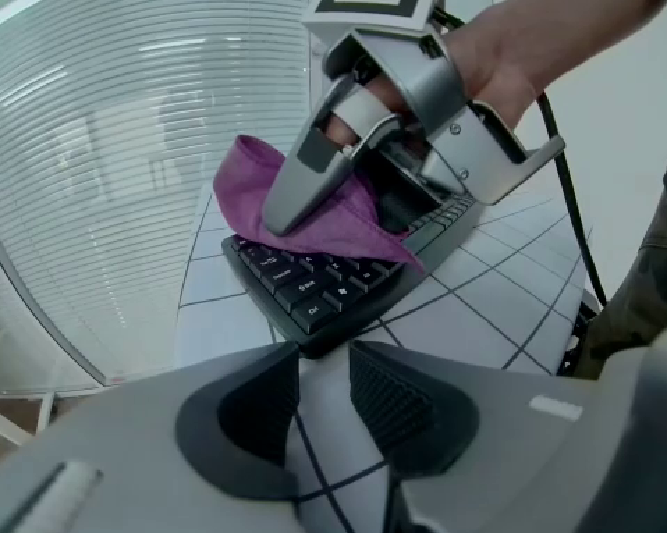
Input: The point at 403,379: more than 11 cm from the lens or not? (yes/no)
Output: No
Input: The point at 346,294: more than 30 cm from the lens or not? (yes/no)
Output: No
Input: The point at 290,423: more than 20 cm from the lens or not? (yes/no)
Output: No
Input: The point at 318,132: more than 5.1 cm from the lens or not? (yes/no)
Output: Yes
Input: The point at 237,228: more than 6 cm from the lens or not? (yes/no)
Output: Yes
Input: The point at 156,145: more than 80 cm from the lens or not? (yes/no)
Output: No
